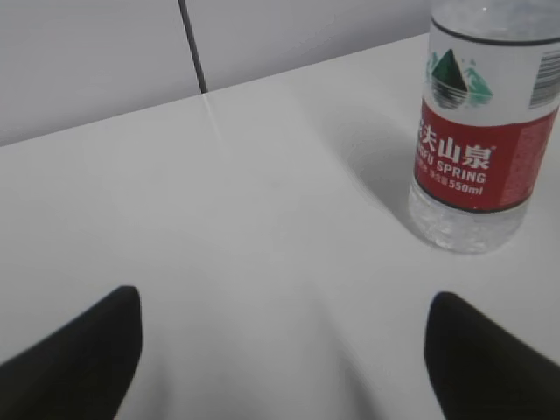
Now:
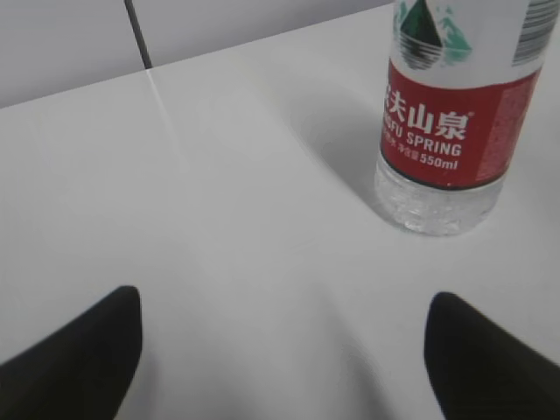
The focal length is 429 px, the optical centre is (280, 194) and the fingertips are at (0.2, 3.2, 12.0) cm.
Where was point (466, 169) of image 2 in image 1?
[490, 194]
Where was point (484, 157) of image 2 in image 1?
[506, 185]
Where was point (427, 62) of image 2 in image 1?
[454, 103]
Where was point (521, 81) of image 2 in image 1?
[538, 121]
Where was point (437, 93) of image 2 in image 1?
[463, 129]
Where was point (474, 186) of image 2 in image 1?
[499, 210]
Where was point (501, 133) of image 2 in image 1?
[522, 164]
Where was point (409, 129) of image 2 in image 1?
[439, 158]
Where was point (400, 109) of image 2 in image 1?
[431, 141]
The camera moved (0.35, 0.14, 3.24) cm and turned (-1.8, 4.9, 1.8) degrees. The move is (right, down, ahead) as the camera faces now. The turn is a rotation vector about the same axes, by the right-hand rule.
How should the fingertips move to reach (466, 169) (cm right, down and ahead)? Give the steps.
Same point in image 1: (490, 194)
Lens distortion: small
Corrected for the turn = (490, 194) rotated by (1.8, -4.9, -1.8) degrees = (446, 175)
Disparity in x = 446 − 466 = -20 px
Pixels from centre = 446 − 280 = 166 px
Depth = (focal length × move right − pixels from centre × move ahead) ÷ disparity = (429 × 0.35 − 166 × 3.24) ÷ (-20) = (150.15 − 537.84) ÷ (-20) = -387.69 ÷ (-20) = 19.4 cm
Right of the camera = (x − centre x) × depth ÷ focal length = (466 − 280) × 19.4 ÷ 429 = 8.4 cm
Down from the camera = (y − centre y) × depth ÷ focal length = (169 − 194) × 19.4 ÷ 429 = -1.1 cm
Offset = (right, down, depth) − fingertips = (8.4, -1.1, 19.4) − (0.2, 3.2, 12.0) = (8.2, -4.3, 7.4) cm
Between the fingers? no
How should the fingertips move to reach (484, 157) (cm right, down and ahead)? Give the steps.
Same point in image 1: (506, 185)
Lens distortion: small
Corrected for the turn = (506, 185) rotated by (1.8, -4.9, -1.8) degrees = (461, 166)
Disparity in x = 461 − 484 = -23 px
Pixels from centre = 461 − 280 = 181 px
Depth = (focal length × move right − pixels from centre × move ahead) ÷ disparity = (429 × 0.35 − 181 × 3.24) ÷ (-23) = (150.15 − 586.44) ÷ (-23) = -436.29 ÷ (-23) = 19.0 cm
Right of the camera = (x − centre x) × depth ÷ focal length = (484 − 280) × 19.0 ÷ 429 = 9.0 cm
Down from the camera = (y − centre y) × depth ÷ focal length = (157 − 194) × 19.0 ÷ 429 = -1.6 cm
Offset = (right, down, depth) − fingertips = (9.0, -1.6, 19.0) − (0.2, 3.2, 12.0) = (8.8, -4.8, 7.0) cm
Between the fingers? no
